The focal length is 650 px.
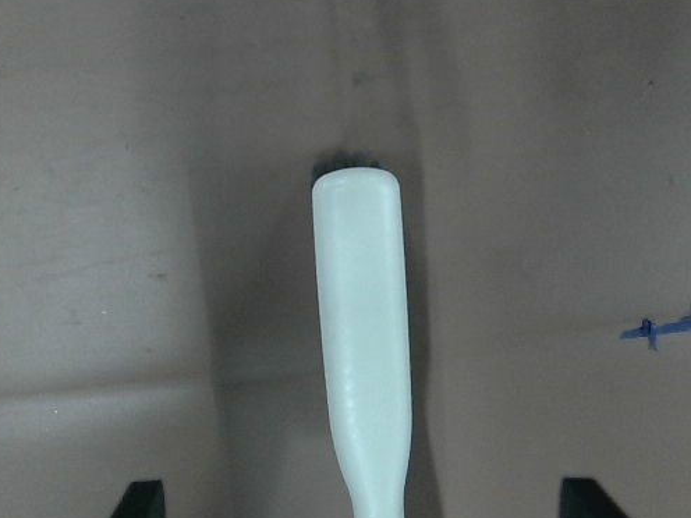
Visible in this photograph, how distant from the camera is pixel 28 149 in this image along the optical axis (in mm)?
319

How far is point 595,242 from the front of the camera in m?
0.348

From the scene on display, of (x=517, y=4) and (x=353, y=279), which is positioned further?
(x=517, y=4)

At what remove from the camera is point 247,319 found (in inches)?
13.36

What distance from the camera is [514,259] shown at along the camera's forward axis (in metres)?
0.346

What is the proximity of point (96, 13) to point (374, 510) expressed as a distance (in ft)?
0.893

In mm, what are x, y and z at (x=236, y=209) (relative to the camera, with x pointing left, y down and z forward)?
(56, -25, 331)

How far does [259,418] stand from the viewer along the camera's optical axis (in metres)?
0.347

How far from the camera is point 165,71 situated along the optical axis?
31.9 cm

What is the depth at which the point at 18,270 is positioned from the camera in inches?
12.86

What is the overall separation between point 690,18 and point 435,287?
187mm

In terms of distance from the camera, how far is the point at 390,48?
32.6 centimetres

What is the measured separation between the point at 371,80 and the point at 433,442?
196 millimetres

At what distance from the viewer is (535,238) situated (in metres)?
0.345

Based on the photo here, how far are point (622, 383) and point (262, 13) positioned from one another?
273 millimetres

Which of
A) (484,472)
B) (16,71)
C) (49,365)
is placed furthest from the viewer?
(484,472)

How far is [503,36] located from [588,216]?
103mm

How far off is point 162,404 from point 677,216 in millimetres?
291

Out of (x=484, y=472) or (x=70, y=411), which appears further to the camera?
(x=484, y=472)

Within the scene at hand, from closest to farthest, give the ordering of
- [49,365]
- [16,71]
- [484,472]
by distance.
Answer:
[16,71] < [49,365] < [484,472]

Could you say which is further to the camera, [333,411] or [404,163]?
[404,163]

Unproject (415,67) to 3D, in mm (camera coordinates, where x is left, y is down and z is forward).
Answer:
(-35, -97, 328)

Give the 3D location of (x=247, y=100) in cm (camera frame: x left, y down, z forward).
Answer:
(4.9, -8.0, 32.4)
